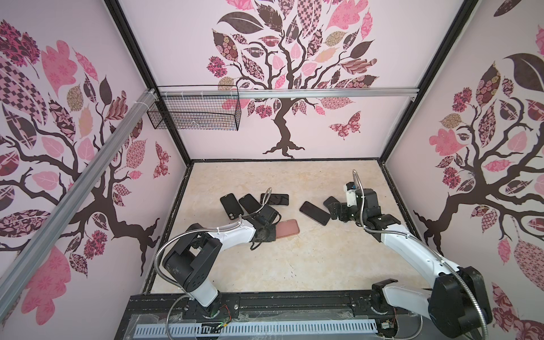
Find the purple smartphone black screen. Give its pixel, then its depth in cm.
(316, 212), 101.7 cm
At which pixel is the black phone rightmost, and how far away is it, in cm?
(330, 200), 105.3 cm
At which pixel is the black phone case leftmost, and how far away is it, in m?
(230, 204), 1.035 m
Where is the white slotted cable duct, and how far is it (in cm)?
(138, 330), 71.0 cm
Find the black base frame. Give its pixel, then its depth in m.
(356, 305), 0.751 m
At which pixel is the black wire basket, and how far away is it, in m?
(181, 107), 0.968 m
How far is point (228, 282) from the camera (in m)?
0.810
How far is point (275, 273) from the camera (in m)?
0.831
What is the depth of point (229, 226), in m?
0.578
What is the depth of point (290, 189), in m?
1.105
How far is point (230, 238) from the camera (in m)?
0.547
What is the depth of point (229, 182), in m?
1.150
